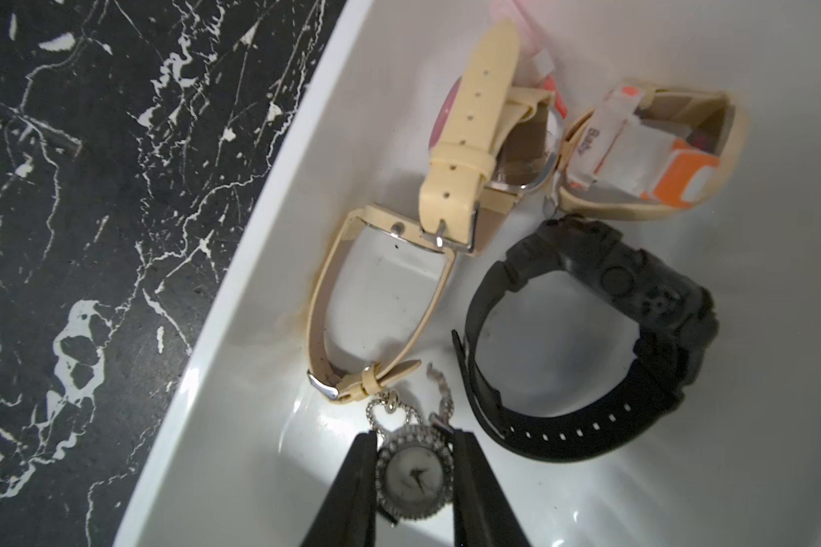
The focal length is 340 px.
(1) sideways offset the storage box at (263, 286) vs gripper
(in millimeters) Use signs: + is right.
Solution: -48
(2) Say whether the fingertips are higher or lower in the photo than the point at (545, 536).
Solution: higher
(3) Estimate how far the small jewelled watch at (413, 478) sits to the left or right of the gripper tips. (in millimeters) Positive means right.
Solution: -6
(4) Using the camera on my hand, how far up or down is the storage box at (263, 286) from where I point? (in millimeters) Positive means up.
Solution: +40
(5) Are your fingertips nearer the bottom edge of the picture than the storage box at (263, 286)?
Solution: yes
